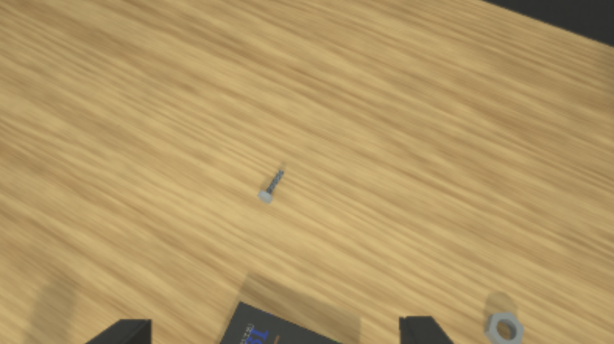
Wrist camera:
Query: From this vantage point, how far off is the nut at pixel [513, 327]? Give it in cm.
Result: 36.1
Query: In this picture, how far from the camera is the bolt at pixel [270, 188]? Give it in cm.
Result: 42.3
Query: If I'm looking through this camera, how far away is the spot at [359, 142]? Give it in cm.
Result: 45.6
